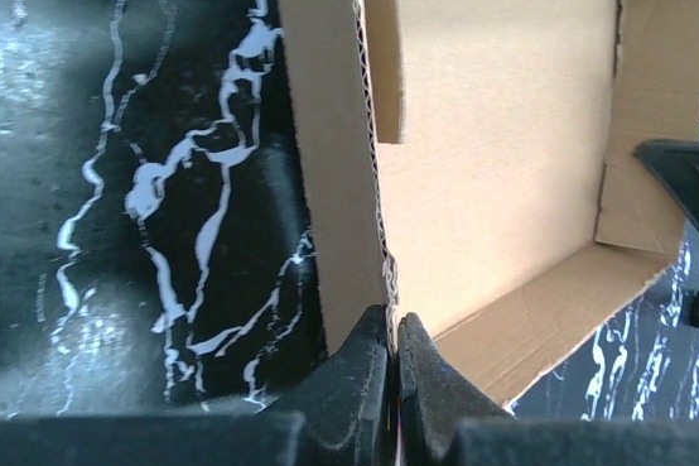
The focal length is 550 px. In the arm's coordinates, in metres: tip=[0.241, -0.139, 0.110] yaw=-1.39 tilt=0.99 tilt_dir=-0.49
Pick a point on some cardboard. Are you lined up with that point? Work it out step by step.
Cardboard: pixel (495, 63)
Going straight down, the gripper lands at: (227, 271)
Gap right in the picture ≈ 0.140 m
Gap up in the picture ≈ 0.094 m
Picture right, in the arm's axes = (cos(yaw), sin(yaw)) = (cos(-1.39), sin(-1.39)) = (0.180, -0.984)
Picture up, in the arm's axes = (-sin(yaw), cos(yaw)) = (0.984, 0.180)
Move = gap right × picture right + gap up × picture up = 0.140 × (0.180, -0.984) + 0.094 × (0.984, 0.180) = (0.118, -0.121) m
Target = tip + move = (0.241, -0.139) + (0.118, -0.121) = (0.359, -0.260) m
Length of the move = √(0.118² + (-0.121)²) = 0.169 m
Lined up (within 0.02 m)? 0.169 ≥ 0.02, so no
